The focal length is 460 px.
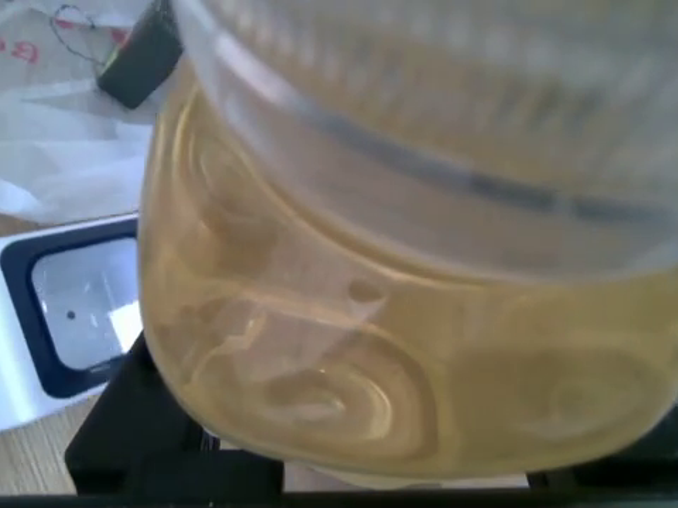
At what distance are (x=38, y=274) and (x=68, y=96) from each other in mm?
168

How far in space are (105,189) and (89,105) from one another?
0.083 metres

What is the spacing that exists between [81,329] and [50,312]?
18 mm

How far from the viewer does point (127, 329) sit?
0.258m

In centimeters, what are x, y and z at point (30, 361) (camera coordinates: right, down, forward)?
(-15.1, 5.3, 21.7)

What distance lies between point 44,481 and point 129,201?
177 millimetres

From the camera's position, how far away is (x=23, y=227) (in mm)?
279

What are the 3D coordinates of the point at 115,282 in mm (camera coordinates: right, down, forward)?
(-128, 17, 258)

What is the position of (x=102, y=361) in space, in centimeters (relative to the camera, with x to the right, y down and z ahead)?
(-12.8, 5.8, 24.3)

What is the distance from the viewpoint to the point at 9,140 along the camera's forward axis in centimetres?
28.3

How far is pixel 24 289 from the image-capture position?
223 millimetres

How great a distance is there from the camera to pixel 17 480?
24.5 centimetres

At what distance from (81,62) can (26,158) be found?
105 mm

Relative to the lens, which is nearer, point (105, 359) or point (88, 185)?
point (105, 359)

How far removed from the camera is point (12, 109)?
293 mm

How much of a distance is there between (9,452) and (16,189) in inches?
5.78

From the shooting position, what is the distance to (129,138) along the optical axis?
353 millimetres

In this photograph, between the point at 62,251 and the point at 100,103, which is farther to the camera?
the point at 100,103

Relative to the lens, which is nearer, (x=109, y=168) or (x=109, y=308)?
(x=109, y=308)

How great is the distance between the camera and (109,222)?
0.263 meters

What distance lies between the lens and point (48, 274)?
9.19 inches
